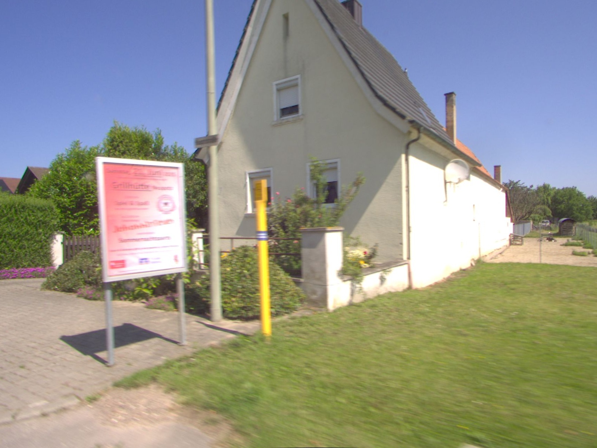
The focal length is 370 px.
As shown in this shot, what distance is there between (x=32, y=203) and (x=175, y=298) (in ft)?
28.8

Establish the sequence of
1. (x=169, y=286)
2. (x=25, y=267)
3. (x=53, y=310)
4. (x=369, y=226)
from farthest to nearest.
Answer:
(x=25, y=267), (x=369, y=226), (x=169, y=286), (x=53, y=310)

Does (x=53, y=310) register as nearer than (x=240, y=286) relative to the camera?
No

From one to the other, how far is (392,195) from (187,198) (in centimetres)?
659

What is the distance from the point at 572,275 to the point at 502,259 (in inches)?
299

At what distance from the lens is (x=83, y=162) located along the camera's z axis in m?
15.6

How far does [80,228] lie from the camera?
49.1 feet

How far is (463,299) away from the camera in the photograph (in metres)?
8.06

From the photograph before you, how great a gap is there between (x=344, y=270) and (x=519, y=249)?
26.6 m

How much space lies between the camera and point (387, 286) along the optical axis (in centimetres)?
841

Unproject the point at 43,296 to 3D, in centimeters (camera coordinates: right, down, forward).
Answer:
(-542, 149, 805)

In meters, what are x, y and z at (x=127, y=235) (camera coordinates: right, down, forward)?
(-1.88, 0.13, 4.14)

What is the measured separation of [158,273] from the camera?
4303 millimetres

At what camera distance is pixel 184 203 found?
4530mm

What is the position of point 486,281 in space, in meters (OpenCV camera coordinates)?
(5.92, 1.73, 11.21)

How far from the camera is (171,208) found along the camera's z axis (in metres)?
4.46

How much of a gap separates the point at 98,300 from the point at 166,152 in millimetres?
11365

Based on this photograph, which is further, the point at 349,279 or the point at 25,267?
the point at 25,267

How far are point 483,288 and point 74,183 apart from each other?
49.7 feet

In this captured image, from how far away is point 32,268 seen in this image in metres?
12.1

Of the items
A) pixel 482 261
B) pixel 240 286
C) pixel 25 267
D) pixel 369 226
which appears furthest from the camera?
pixel 482 261

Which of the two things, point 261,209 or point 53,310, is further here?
point 261,209

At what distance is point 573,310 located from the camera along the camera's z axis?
277 inches
